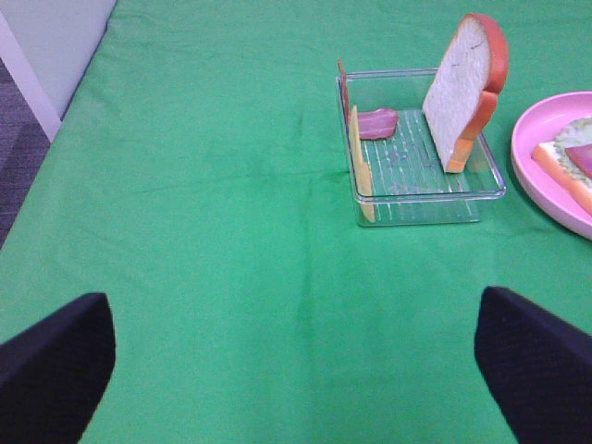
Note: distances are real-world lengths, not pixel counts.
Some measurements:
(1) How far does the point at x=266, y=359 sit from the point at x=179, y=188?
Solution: approx. 21 cm
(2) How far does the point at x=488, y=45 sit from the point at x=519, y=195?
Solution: approx. 15 cm
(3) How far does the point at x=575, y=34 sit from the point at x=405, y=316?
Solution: approx. 52 cm
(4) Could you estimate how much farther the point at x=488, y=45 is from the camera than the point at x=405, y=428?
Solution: approx. 7 cm
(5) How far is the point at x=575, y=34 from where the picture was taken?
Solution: approx. 64 cm
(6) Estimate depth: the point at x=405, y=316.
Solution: approx. 38 cm
